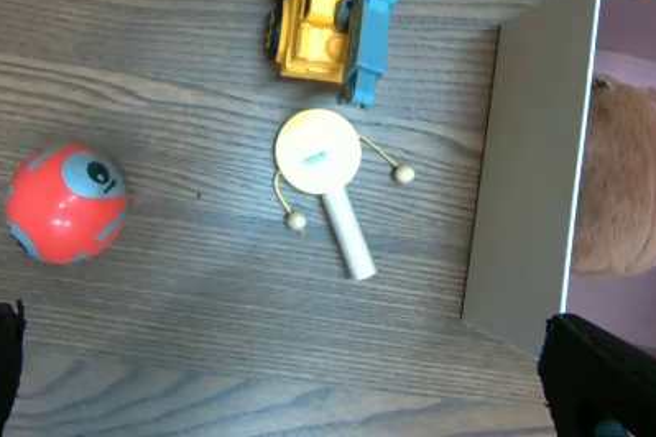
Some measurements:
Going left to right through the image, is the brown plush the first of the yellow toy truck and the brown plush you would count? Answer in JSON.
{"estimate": "no"}
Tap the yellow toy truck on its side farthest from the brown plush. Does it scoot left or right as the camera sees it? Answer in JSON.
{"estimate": "right"}
